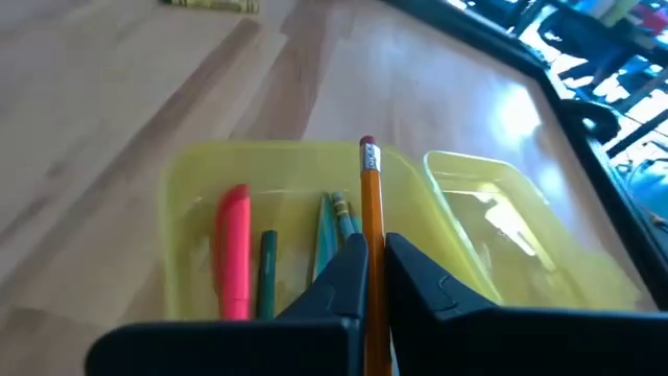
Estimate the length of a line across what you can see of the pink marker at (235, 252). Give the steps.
True span ≈ 1.7 cm
Edge pixels: (215, 252), (249, 252)
Span in pixels = 249 - 215 = 34 px
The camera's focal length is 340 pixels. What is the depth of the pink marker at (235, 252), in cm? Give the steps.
Depth = focal length × true span / span in pixels = 340 × 1.7 / 34 = 17.0 cm
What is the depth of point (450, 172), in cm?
27.3
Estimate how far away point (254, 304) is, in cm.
15.4
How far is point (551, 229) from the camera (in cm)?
28.4
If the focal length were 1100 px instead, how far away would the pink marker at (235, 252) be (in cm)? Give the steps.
Depth = focal length × true span / span in pixels = 1100 × 1.7 / 34 = 55.0 cm
